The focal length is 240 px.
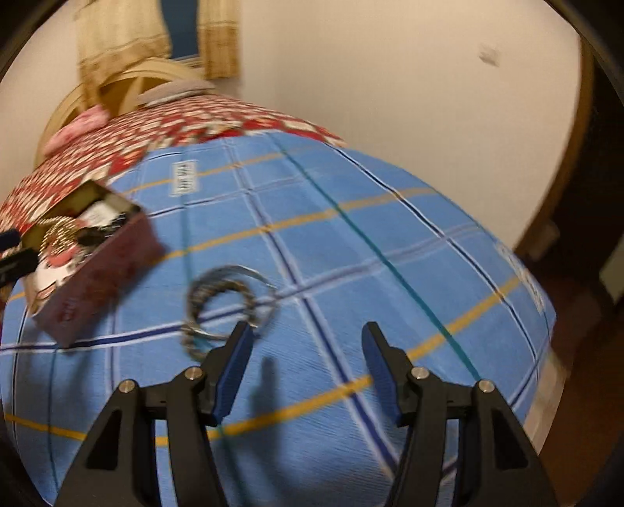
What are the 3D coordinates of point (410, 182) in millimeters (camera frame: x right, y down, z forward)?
(144, -114, 290)

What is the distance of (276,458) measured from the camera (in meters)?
0.098

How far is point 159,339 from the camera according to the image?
14.5 centimetres

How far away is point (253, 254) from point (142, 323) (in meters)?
0.112

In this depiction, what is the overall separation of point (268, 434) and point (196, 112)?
106.4cm

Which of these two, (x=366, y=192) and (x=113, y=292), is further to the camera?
(x=366, y=192)

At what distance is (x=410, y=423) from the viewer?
61 mm

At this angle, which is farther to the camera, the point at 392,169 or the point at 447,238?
the point at 392,169

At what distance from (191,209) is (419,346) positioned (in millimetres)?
264

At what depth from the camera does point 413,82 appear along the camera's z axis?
2.843 ft

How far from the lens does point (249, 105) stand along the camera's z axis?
865mm

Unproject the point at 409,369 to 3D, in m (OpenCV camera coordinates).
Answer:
(0.038, 0.038, 0.075)

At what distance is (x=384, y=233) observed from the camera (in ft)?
0.724

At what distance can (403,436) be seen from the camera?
10.2 centimetres

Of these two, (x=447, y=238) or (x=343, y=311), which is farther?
(x=447, y=238)

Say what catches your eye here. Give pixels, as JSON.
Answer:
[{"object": "tin", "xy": [97, 265]}]

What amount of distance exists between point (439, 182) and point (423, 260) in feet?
3.677

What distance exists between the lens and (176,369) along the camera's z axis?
5.19 inches
